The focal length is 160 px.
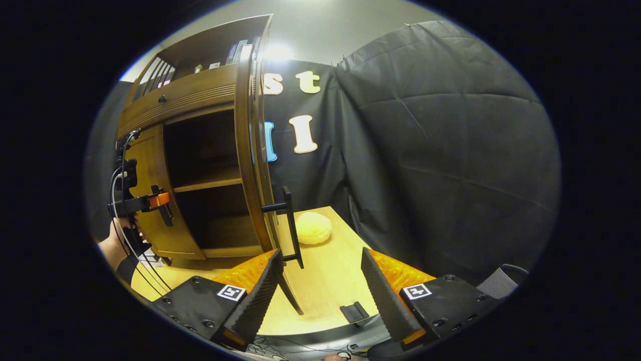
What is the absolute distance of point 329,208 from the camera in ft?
3.294

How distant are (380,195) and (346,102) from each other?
807 mm

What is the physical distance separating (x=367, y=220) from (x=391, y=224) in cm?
19.6

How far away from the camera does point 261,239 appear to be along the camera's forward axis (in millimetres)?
145

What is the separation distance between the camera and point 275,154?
113.3cm

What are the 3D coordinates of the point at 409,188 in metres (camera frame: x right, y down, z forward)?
(0.439, 0.022, 0.717)

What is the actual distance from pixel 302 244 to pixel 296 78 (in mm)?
1349

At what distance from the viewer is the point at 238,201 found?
0.772m

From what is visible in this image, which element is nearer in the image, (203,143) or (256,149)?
(256,149)

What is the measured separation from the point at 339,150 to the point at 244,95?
3.731 ft

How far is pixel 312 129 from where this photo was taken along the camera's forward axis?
1169 mm

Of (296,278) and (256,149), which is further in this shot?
(296,278)

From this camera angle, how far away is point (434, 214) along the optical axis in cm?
60.3

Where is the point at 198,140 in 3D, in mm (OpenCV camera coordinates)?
(-602, -244, 585)

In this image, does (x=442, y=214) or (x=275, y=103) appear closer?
(x=442, y=214)

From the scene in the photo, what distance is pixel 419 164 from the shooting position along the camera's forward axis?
63.9cm

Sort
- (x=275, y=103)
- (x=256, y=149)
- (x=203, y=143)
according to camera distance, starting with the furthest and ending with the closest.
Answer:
(x=275, y=103) > (x=203, y=143) > (x=256, y=149)

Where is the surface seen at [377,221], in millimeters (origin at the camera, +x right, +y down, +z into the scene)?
(376, 284, 1006)

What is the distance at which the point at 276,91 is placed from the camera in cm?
102.7

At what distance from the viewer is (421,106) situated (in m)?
0.521

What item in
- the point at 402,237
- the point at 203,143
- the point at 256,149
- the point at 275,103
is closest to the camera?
the point at 256,149

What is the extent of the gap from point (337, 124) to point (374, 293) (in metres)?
1.269

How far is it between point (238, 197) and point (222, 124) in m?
0.436
